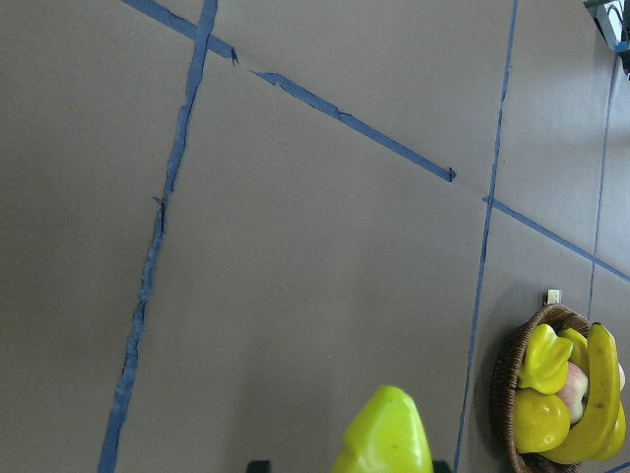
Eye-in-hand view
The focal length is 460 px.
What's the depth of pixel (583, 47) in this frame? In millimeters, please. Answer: 754 mm
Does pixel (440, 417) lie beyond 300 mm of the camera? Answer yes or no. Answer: yes
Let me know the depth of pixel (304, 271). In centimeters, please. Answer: 35.5 cm
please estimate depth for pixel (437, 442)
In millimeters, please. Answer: 486 mm
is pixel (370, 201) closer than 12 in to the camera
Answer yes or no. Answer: no
